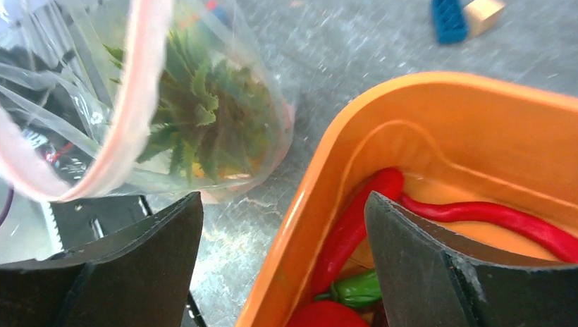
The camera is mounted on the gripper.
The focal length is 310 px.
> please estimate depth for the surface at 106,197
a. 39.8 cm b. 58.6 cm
a. 39.8 cm
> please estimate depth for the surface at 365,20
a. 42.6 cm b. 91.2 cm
a. 42.6 cm
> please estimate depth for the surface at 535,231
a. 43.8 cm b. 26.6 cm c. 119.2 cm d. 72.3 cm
b. 26.6 cm
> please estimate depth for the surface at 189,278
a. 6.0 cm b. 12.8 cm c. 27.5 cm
b. 12.8 cm
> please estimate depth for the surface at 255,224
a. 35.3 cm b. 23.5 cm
a. 35.3 cm
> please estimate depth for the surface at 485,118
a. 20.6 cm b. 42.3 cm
a. 20.6 cm
